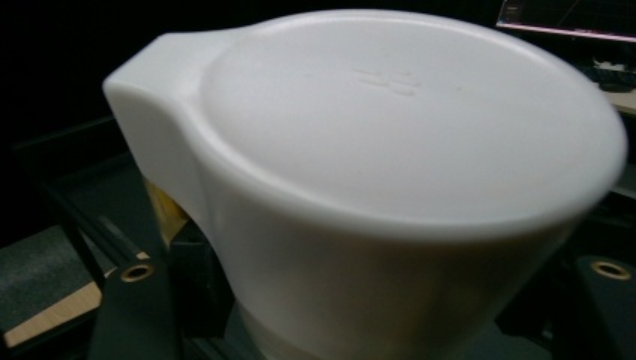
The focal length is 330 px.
the surface at x=38, y=303 distance to camera = 106 cm
lens-to-surface at x=60, y=282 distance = 111 cm
measured depth of the surface at x=509, y=23 = 167 cm
camera range to the surface at x=33, y=242 = 119 cm
